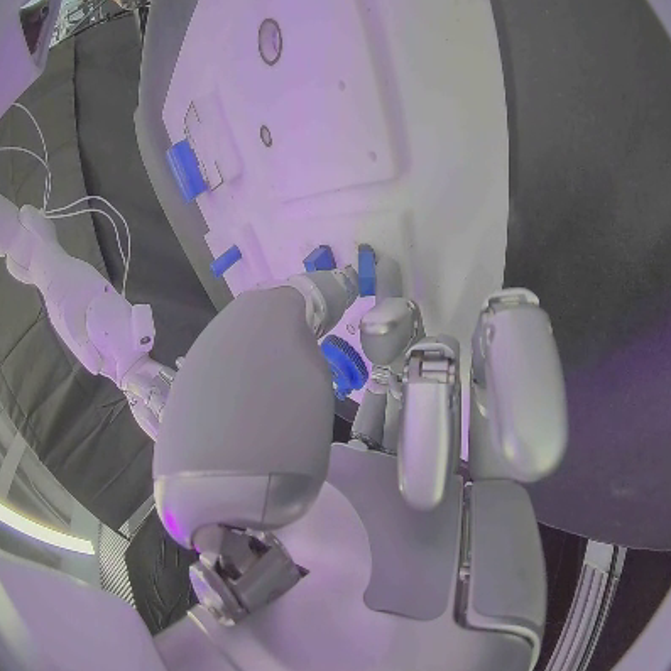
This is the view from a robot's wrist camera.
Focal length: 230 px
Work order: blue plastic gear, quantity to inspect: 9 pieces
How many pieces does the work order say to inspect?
9 pieces
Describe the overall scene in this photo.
A grey robotic hand reaches over a pale surface where several small blue parts are lying, including a round toothed one. Another robotic arm is visible on the left in front of dark fabric. A purplish tint covers much of the view.
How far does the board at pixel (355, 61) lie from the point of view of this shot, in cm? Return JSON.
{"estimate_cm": 7.2}
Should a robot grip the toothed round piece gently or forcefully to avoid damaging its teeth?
Gently
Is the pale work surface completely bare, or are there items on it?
There are several items on it.
